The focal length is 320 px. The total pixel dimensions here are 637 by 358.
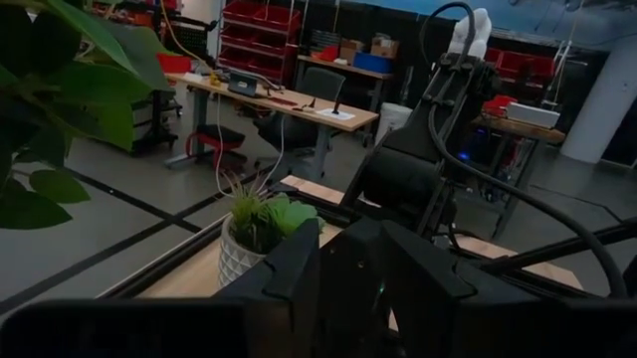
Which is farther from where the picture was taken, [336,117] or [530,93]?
[530,93]

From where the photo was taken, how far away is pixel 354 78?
538.5cm

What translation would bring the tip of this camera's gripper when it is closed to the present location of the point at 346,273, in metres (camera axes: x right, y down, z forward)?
(0.010, 0.052, 0.140)

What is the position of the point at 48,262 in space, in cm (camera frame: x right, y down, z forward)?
(-157.5, 46.2, 184.5)

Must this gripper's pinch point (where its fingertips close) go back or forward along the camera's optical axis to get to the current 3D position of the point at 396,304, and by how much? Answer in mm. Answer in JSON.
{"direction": "back", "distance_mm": 21}

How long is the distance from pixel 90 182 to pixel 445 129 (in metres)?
3.160

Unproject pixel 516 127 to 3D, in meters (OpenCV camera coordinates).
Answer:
(1.435, -0.400, 2.343)

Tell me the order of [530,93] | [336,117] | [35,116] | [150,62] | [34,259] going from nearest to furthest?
[35,116] < [150,62] < [34,259] < [336,117] < [530,93]

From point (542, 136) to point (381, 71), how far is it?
329.6 centimetres

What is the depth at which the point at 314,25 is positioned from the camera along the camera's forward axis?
16.962 ft

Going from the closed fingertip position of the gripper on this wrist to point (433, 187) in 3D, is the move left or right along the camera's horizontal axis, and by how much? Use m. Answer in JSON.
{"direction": "right", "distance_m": 0.092}

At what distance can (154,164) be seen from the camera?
3.272 metres

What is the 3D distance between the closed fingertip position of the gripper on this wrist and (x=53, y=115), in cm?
13.0

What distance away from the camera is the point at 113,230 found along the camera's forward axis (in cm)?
221.1

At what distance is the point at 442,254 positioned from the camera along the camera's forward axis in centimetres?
7.7

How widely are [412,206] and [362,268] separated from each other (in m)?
0.087

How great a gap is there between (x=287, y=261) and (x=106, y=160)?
3721 mm

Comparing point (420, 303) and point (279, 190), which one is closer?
point (420, 303)

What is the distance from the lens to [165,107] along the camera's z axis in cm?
367.6

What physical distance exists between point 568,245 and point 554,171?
18.222 ft

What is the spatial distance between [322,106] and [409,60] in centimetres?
285.1

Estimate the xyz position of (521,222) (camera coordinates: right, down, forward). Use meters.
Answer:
(2.148, 0.428, 3.420)

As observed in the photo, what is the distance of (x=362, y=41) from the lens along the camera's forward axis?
16.939ft

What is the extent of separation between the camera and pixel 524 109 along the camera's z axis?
2.413m

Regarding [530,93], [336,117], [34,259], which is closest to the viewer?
[34,259]

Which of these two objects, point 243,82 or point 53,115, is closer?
point 53,115

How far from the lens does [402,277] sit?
0.276 ft
